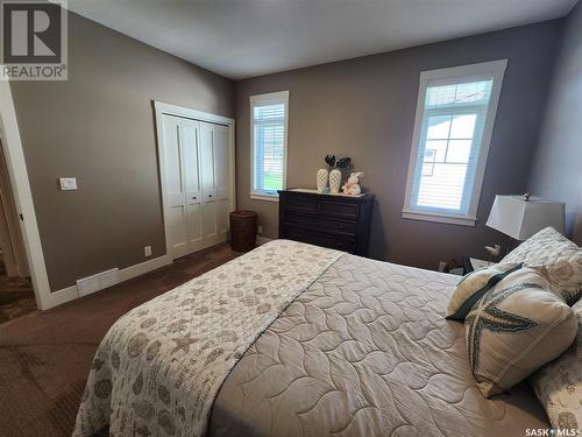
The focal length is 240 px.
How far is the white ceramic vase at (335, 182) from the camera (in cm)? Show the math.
Edge pixels: (335, 168), (335, 193)
Physical size ~ 32.7 cm
Apparent size = 193 - 168 = 25 px
Distance from the camera = focal length * physical size / apparent size = 240 * 32.7 / 25 = 313.9 cm
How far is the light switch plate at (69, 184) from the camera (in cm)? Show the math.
Edge pixels: (59, 184), (77, 184)
Physical size ~ 17.1 cm
Apparent size = 77 - 59 = 18 px
Distance from the camera = focal length * physical size / apparent size = 240 * 17.1 / 18 = 228.0 cm
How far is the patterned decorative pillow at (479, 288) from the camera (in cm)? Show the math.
Edge pixels: (446, 319), (505, 263)
Physical size ~ 37.1 cm
Apparent size = sqrt((505 - 446)**2 + (319 - 263)**2) = 81 px
Distance from the camera = focal length * physical size / apparent size = 240 * 37.1 / 81 = 109.9 cm
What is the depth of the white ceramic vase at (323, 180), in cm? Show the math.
Edge pixels: (322, 168), (322, 192)
Physical size ~ 32.0 cm
Apparent size = 192 - 168 = 24 px
Distance from the camera = focal length * physical size / apparent size = 240 * 32.0 / 24 = 320.0 cm
